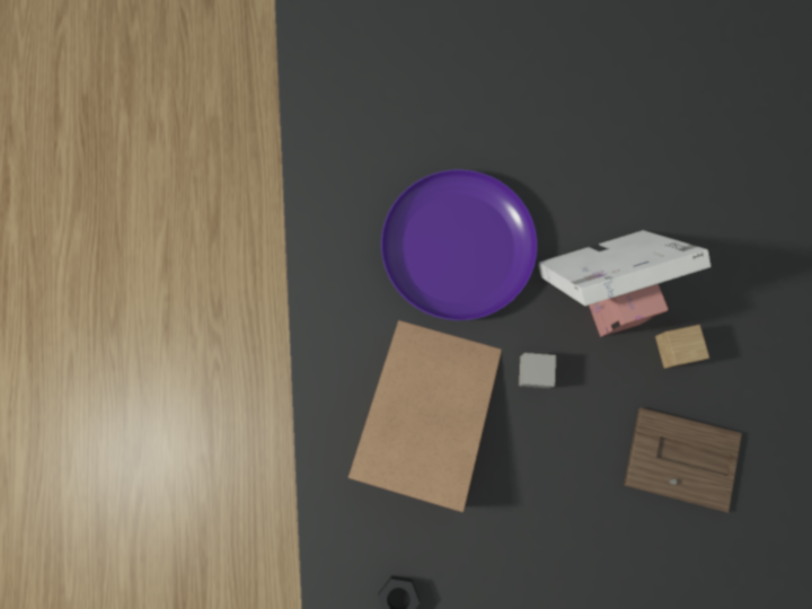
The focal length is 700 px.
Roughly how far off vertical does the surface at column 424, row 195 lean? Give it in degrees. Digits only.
61
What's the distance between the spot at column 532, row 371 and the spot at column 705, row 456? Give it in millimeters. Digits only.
214
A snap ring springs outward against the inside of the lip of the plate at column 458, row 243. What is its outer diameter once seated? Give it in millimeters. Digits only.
176
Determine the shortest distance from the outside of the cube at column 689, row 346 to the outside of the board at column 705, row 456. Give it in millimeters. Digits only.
51
